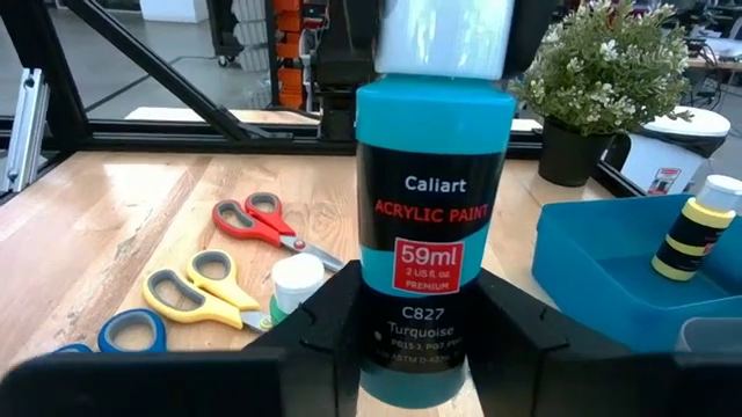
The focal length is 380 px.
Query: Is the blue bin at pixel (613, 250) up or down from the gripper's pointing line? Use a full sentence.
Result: For pointing at the blue bin at pixel (613, 250), the required vertical shift in the end effector's frame is down.
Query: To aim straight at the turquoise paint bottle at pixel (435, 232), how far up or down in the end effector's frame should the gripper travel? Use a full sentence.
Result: In the eye-in-hand camera, the up/down gap between the gripper's aim and the turquoise paint bottle at pixel (435, 232) is 2.6 centimeters up.
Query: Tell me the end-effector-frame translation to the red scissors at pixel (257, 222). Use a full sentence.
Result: In the end effector's own frame, reaching the red scissors at pixel (257, 222) takes a move of 12.8 centimeters to the left, 8.9 centimeters down and 25.7 centimeters forward.
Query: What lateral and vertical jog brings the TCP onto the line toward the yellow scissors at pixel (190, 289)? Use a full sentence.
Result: The in-plane displacement between the gripper axis and the yellow scissors at pixel (190, 289) amounts to 15.7 centimeters to the left and 10.8 centimeters down.
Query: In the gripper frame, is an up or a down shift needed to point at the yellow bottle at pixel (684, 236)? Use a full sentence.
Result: To aim directly at the yellow bottle at pixel (684, 236), the end effector must shift, in its own frame, down.
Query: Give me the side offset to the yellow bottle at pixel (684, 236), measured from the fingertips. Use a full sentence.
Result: Compared with the fingertips, the yellow bottle at pixel (684, 236) sits off to the side by 26.7 centimeters to the right.
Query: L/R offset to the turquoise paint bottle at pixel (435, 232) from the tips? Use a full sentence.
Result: The left/right gap between the gripper fingers and the turquoise paint bottle at pixel (435, 232) measures 0.2 centimeters to the right.
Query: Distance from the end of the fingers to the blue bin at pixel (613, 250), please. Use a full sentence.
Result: The distance separating the blue bin at pixel (613, 250) from the fingertips is 35.3 centimeters.
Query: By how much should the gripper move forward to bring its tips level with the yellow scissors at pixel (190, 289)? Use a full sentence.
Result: Ignoring sideways offset, the yellow scissors at pixel (190, 289) are ahead of the fingertips along the gripper's axis by 16.3 centimeters.
